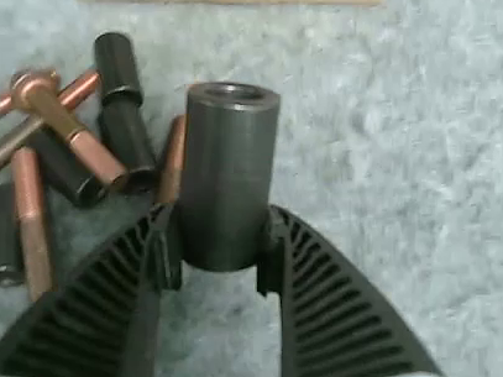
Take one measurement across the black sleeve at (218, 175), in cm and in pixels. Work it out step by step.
True span ≈ 1.8 cm
Endpoints: (183, 173), (271, 180)
Span in the image = √((271 − 183)² + (180 − 173)²) = 88 px
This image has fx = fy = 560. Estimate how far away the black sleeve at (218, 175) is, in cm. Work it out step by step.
Distance = focal length × true span / span in the image = 560 × 1.8 / 88 = 11.5 cm
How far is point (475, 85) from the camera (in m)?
0.231
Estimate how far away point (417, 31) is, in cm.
24.9
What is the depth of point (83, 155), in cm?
20.6
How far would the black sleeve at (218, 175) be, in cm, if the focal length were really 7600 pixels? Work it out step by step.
Distance = focal length × true span / span in the image = 7600 × 1.8 / 88 = 155.5 cm
